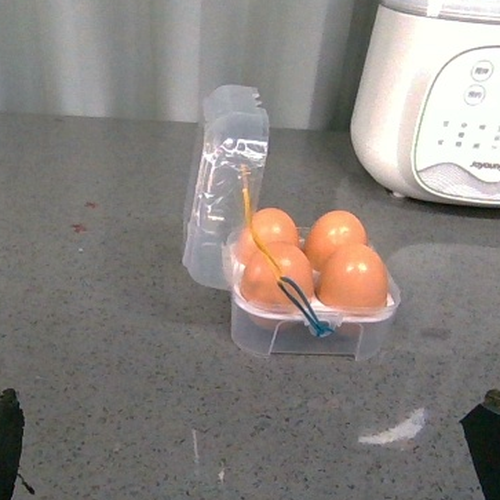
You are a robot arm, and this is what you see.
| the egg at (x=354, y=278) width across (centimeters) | 3.8 |
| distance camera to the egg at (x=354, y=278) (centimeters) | 31.3 |
